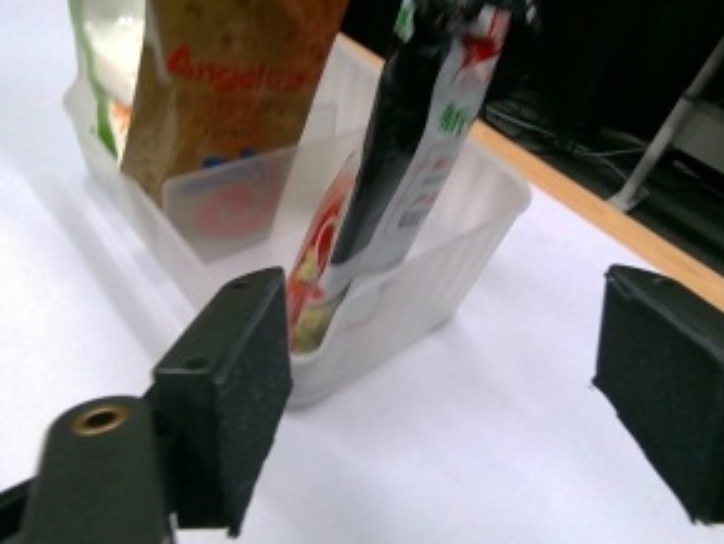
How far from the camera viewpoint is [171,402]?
0.227ft

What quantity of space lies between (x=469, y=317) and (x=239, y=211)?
5.60 inches

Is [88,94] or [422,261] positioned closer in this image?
[422,261]

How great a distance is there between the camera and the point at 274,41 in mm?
240

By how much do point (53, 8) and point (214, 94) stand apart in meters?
0.332

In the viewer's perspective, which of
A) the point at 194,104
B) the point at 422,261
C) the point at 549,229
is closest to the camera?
the point at 422,261

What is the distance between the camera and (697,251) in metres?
1.610

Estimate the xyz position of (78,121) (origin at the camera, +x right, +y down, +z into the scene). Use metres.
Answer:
(-0.157, -0.084, 0.312)

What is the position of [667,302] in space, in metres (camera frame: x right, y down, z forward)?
(0.048, 0.005, 0.082)

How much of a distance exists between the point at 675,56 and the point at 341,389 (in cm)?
206.5

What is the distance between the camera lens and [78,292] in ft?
0.915

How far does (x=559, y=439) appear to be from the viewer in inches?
10.63

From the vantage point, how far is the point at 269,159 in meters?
0.279

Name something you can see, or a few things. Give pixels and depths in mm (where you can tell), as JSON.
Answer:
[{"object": "tray wall", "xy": [457, 234]}, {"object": "red pack", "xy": [419, 104], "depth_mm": 143}]

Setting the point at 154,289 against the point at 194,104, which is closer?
the point at 194,104

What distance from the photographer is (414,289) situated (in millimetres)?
231

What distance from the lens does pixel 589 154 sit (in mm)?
1871

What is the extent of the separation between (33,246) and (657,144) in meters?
1.653
